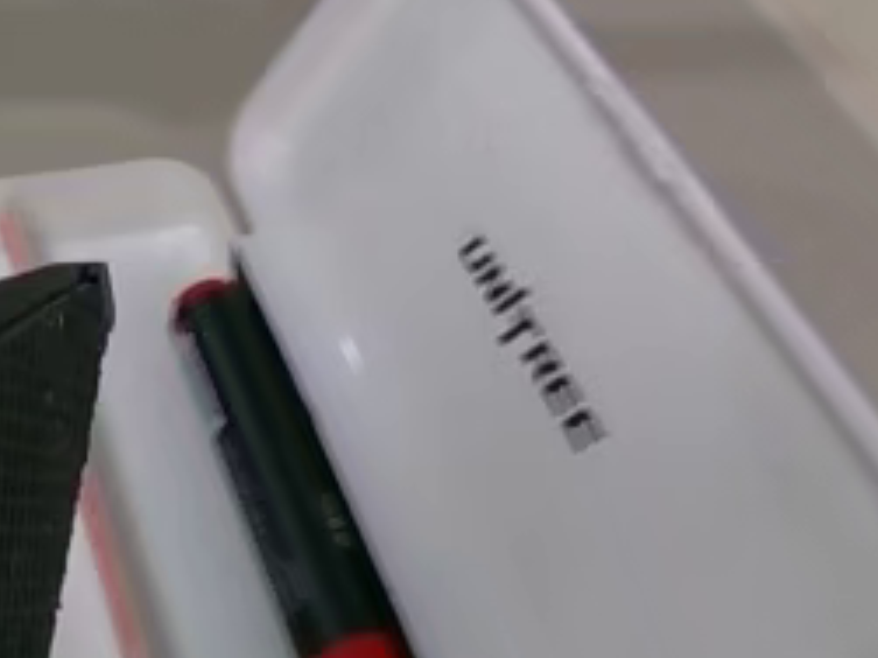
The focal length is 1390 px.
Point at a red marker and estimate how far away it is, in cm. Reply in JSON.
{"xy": [313, 575], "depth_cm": 25.5}
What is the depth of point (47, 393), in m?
0.09
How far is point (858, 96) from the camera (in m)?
0.43
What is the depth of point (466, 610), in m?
0.26
